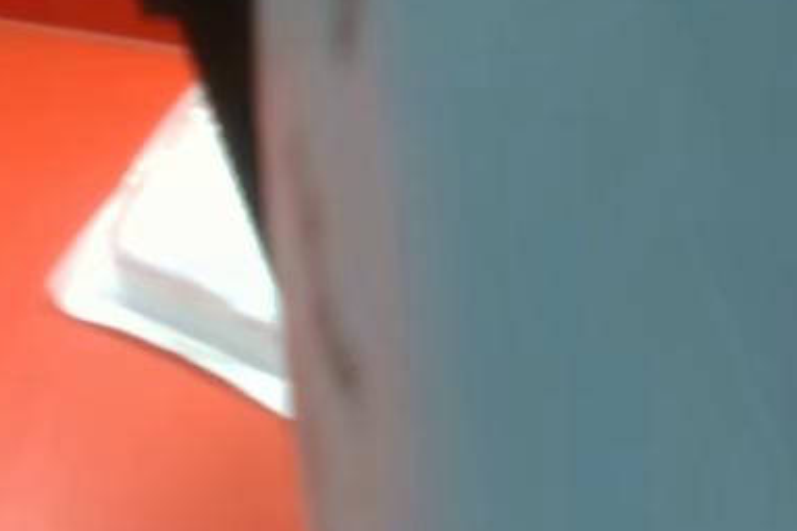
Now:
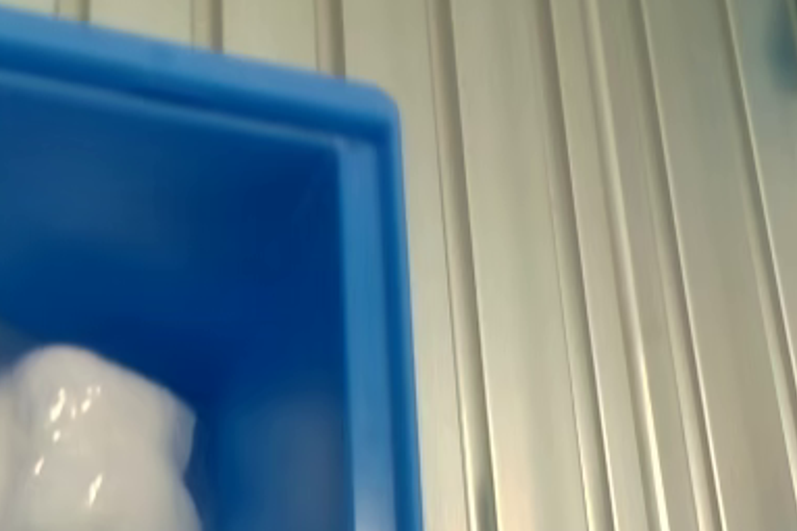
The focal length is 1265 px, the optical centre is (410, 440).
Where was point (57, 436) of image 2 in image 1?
out of view
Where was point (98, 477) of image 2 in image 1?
out of view
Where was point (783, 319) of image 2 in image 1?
out of view
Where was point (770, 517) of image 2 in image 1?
out of view
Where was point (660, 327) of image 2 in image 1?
out of view
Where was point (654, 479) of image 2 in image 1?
out of view
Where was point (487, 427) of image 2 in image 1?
out of view
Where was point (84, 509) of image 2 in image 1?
out of view
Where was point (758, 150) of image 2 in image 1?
out of view
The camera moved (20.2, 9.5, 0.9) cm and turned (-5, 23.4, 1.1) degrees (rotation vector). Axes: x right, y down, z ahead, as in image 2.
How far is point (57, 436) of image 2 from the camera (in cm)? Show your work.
Same point in image 1: out of view, so can't triangulate
Depth ~ 26.9 cm
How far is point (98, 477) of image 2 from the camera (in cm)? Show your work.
Same point in image 1: out of view, so can't triangulate
Depth ~ 26.9 cm
